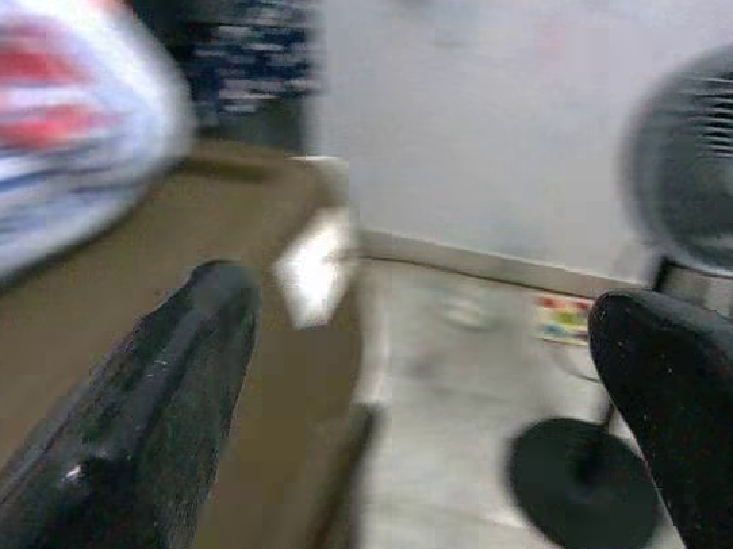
Of the pair the point at x=722, y=126 and the point at x=697, y=404, the one farther out is the point at x=722, y=126.
Depth-wise, of the point at x=167, y=425 and the point at x=108, y=6, the nearer is the point at x=167, y=425.
Between the point at x=682, y=313 and the point at x=152, y=277, the lens is nearest to the point at x=682, y=313.
